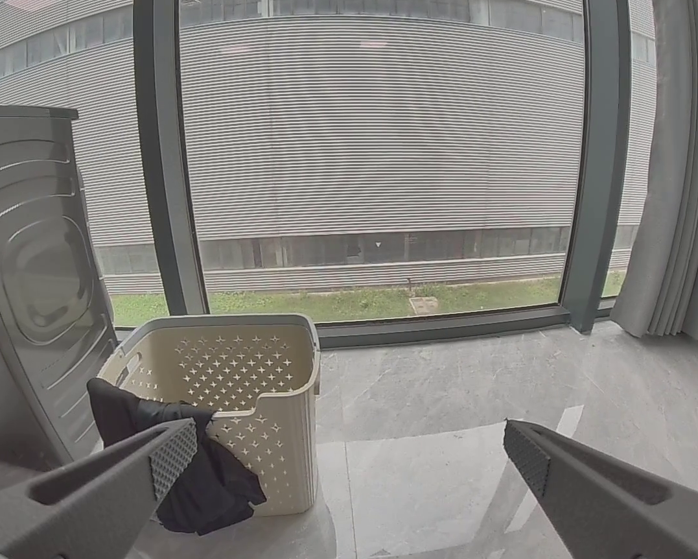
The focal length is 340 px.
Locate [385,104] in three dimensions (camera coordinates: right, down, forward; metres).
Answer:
(0.116, -0.543, 0.966)

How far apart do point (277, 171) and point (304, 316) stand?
55.3 centimetres

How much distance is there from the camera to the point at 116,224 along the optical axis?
39.18 inches

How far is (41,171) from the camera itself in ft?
1.80

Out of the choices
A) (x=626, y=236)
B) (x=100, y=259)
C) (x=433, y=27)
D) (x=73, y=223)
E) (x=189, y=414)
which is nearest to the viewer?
(x=189, y=414)

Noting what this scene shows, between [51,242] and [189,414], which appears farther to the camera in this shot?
[51,242]

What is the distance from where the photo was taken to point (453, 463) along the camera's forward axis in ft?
2.39

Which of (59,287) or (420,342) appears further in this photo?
(420,342)

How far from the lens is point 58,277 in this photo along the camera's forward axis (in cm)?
62.4

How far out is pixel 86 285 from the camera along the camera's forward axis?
731 mm

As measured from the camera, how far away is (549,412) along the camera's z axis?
2.774 ft

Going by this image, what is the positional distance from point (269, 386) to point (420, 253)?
693 mm

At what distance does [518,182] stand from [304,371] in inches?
38.10

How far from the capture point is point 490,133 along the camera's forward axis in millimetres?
1030

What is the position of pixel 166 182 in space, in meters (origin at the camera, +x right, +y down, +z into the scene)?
(-0.517, -0.269, 0.854)

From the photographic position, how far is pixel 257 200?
3.425ft

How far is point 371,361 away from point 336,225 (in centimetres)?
46.8

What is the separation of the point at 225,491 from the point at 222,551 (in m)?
0.20

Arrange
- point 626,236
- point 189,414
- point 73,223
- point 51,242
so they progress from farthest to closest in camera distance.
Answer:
point 626,236 > point 73,223 > point 51,242 > point 189,414

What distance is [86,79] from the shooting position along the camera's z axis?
0.80 m

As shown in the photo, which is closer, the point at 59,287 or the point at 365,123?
the point at 59,287

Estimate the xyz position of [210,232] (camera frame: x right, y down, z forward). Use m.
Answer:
(-0.464, -0.154, 1.068)

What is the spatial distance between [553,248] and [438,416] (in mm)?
830
